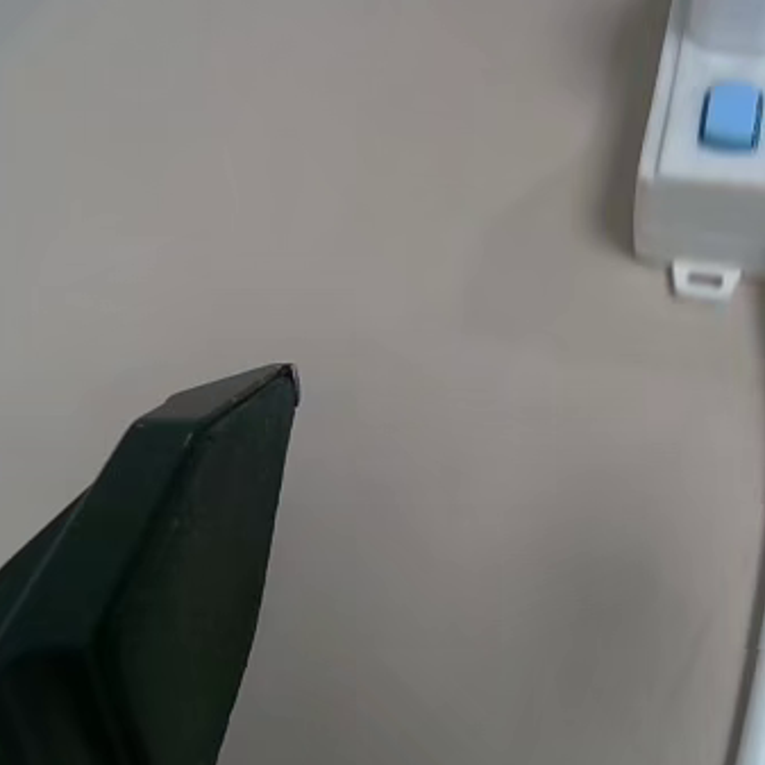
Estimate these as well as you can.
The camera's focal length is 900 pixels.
(1) Estimate the small blue switch near 734,119's real width, not how big it looks in the image. Report lengths in millimetres.
Solution: About 13 millimetres.
(2) How far back from the lens is the small blue switch near 734,119, in millimetres?
Solution: Roughly 194 millimetres from the viewpoint.
